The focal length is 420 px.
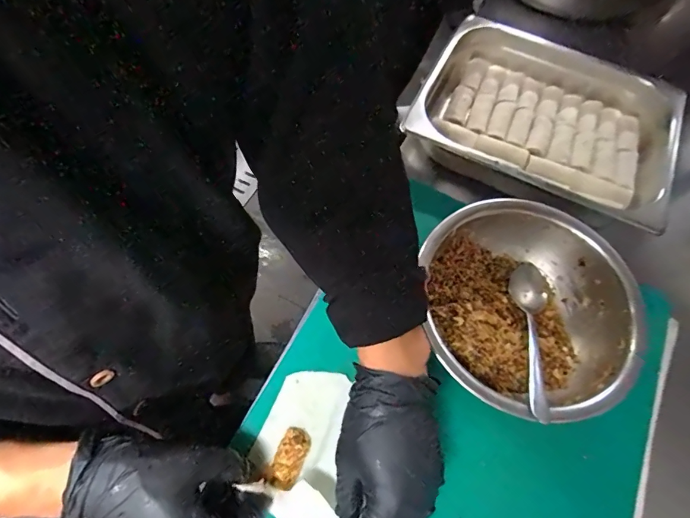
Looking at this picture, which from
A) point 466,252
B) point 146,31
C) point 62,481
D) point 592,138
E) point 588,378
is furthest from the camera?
point 592,138

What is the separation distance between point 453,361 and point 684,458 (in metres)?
0.403

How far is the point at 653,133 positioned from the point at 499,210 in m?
0.328

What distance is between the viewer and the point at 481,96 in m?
0.602

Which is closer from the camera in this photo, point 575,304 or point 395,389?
point 395,389

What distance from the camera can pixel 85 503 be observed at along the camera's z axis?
28.0 centimetres

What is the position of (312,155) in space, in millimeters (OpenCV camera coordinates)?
(-28, -88, 352)

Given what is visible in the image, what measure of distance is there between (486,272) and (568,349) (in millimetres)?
113

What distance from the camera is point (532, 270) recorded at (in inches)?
18.43

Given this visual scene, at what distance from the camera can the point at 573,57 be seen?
2.002 feet

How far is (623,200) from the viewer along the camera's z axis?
1.769 feet

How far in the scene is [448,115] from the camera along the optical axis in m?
0.581

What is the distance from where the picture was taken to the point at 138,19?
31.9cm

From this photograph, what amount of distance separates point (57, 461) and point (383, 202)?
0.295 meters

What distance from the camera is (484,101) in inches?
23.56

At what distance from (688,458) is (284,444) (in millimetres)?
511

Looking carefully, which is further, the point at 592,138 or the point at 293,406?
the point at 592,138

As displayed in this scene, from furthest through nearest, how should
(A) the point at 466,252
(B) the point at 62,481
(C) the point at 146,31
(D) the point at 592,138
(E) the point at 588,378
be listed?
1. (D) the point at 592,138
2. (A) the point at 466,252
3. (E) the point at 588,378
4. (C) the point at 146,31
5. (B) the point at 62,481

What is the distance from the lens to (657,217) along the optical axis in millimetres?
464

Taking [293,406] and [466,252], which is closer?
[293,406]

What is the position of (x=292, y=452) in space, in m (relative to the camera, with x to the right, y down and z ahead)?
(-0.046, 0.170, 0.366)

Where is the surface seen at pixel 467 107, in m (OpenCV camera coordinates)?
(0.177, -0.218, 0.602)

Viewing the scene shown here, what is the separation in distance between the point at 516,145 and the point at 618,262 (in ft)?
0.714
